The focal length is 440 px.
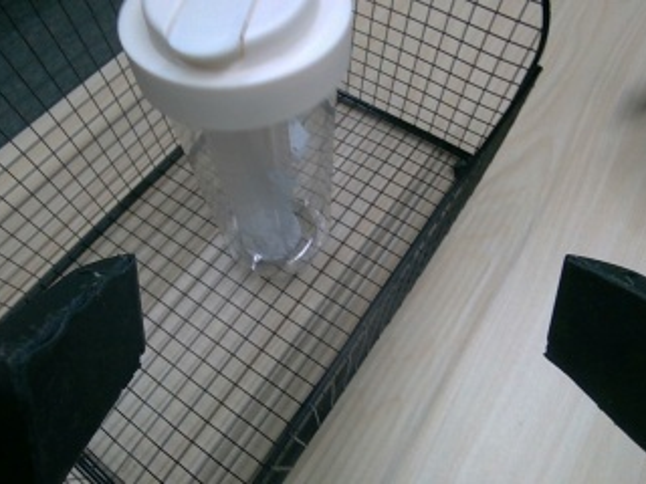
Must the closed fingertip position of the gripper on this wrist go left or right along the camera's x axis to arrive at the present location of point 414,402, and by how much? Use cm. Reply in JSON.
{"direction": "right", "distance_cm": 5.0}

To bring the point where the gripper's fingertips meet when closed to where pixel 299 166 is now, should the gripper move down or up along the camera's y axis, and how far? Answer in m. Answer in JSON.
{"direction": "up", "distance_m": 0.041}

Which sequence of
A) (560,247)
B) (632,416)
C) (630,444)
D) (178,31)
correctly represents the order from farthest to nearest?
(560,247), (630,444), (178,31), (632,416)

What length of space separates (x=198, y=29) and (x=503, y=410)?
0.851ft

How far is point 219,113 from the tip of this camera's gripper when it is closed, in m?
0.073

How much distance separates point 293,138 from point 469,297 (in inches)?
7.23

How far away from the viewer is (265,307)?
29.4 centimetres

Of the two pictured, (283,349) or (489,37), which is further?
(489,37)

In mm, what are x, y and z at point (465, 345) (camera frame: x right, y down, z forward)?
(91, 67, 284)

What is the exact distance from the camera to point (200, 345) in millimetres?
282

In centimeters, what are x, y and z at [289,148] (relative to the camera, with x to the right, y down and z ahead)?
(-1.4, -3.8, 17.9)

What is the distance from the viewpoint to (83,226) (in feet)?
1.050

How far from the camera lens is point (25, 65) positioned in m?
1.267

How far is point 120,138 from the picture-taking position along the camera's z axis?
0.354 metres

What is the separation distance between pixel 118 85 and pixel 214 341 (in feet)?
0.818

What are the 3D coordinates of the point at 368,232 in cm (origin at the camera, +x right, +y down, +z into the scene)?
(3.2, -0.6, 31.9)

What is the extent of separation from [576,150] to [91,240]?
0.377 metres

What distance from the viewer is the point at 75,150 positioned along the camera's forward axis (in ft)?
1.141

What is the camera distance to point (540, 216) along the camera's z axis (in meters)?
0.326

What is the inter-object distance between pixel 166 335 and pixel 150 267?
0.052 meters

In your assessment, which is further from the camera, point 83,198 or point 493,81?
point 493,81

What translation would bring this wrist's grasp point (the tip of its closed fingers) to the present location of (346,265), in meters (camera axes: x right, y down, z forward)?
(0.010, 0.009, 0.194)

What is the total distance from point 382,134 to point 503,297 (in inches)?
6.16

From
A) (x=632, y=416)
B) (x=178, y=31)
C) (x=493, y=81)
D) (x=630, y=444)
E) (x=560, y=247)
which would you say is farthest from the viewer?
(x=493, y=81)

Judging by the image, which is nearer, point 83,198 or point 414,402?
point 414,402

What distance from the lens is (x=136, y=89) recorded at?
37.6cm

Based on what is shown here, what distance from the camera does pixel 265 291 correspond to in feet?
0.980
